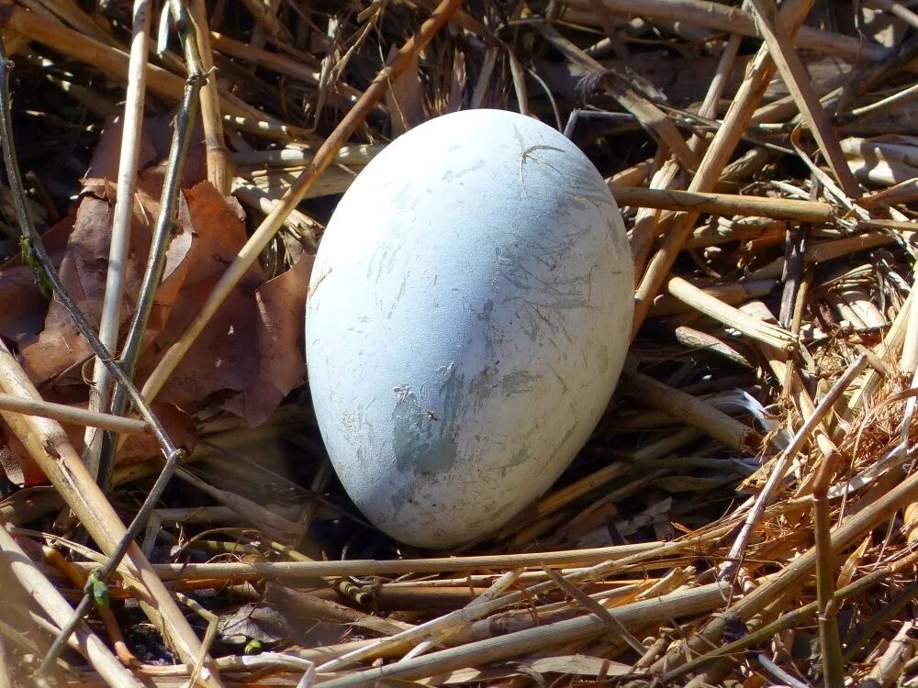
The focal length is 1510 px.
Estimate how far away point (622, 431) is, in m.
0.417
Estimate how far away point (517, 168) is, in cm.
36.7
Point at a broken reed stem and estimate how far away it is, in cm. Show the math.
Location: (402, 565)
Endpoints: (90, 565), (677, 547)
Apparent size = sqrt((677 - 90)^2 + (565 - 547)^2) = 587 px
Physical size: about 13.6 cm
Distance = focal length * physical size / apparent size = 1510 * 13.6 / 587 = 35.0 cm
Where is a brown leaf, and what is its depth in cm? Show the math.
Location: (228, 325)
Endpoints: (206, 404), (218, 193)
Apparent size = sqrt((218 - 206)^2 + (404 - 193)^2) = 211 px
Physical size: about 5.7 cm
Distance = focal length * physical size / apparent size = 1510 * 5.7 / 211 = 40.8 cm
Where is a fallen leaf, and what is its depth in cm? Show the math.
Location: (276, 343)
Endpoints: (256, 424), (304, 253)
Apparent size = sqrt((304 - 256)^2 + (424 - 253)^2) = 178 px
Physical size: about 4.8 cm
Distance = focal length * physical size / apparent size = 1510 * 4.8 / 178 = 40.7 cm
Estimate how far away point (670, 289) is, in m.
0.431
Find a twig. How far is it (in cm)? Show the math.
Location: (783, 463)
Endpoints: (721, 575), (860, 355)
Apparent size = sqrt((860 - 721)^2 + (575 - 355)^2) = 260 px
Physical size: about 6.1 cm
Distance = focal length * physical size / apparent size = 1510 * 6.1 / 260 = 35.4 cm
